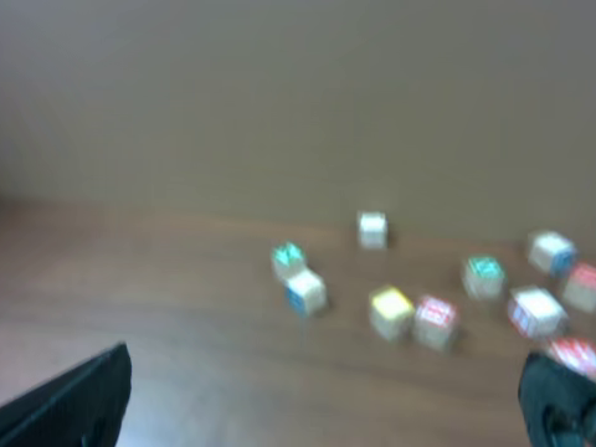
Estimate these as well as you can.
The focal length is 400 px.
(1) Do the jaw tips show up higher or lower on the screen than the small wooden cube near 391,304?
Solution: Lower.
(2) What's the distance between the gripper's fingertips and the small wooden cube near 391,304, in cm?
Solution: Approx. 31.2cm.
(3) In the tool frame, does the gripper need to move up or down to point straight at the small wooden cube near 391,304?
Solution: Down.
